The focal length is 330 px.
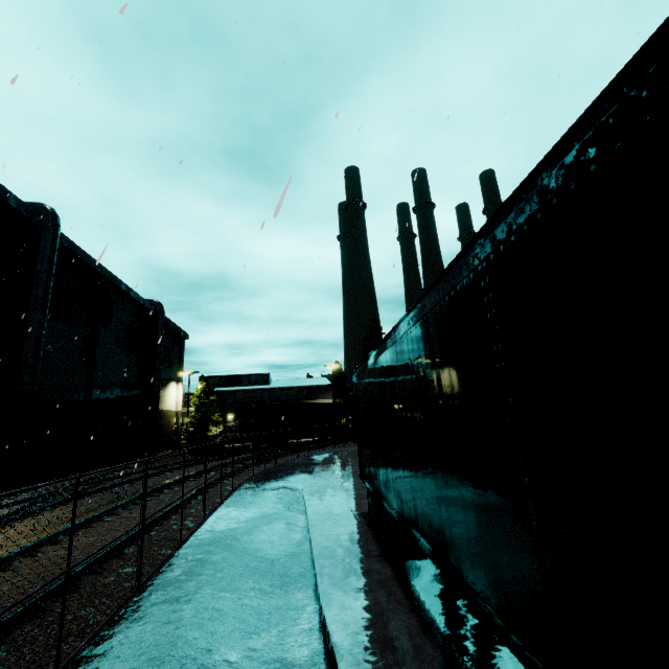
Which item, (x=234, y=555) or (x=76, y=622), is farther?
(x=234, y=555)

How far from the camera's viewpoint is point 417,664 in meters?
3.42

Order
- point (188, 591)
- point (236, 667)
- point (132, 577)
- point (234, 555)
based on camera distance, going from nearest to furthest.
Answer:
point (236, 667) → point (188, 591) → point (132, 577) → point (234, 555)

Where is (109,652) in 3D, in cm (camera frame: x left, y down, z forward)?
(280, 396, 416)

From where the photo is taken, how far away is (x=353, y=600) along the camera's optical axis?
4691 millimetres

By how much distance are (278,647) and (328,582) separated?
1.04 metres

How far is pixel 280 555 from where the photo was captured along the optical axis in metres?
7.66

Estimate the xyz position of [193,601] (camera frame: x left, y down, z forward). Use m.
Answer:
(2.21, 4.19, 5.25)

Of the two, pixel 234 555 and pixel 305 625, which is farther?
pixel 234 555

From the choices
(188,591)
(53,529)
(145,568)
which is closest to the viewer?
(188,591)

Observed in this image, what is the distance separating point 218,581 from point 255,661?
6.55 ft

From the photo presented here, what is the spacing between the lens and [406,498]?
4707mm

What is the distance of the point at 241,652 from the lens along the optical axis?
440 centimetres

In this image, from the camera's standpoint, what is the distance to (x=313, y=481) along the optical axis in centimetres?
1394

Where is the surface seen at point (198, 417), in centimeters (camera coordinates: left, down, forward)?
(1833, 1116, 4494)

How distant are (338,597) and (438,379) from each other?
3758 mm

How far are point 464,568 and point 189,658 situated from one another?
3.66 meters

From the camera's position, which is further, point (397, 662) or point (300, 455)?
point (300, 455)

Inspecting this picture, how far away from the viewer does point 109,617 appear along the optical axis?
4.75 m

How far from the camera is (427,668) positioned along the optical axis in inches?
132

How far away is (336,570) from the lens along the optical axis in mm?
5664

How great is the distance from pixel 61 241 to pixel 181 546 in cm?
2330

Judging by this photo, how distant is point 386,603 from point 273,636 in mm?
1723
